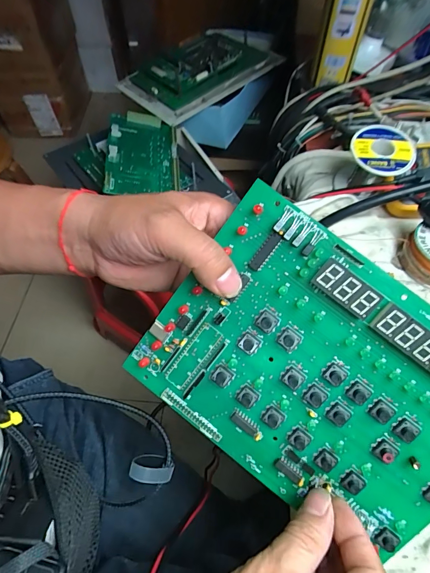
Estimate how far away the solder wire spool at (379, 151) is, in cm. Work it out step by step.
Opposite edges: (350, 150), (416, 150)
Real size ~ 7.2 cm
Size in pixels = 416 - 350 = 66 px
Focal length ~ 360 px
Depth = focal length * real size / size in pixels = 360 * 7.2 / 66 = 39.3 cm
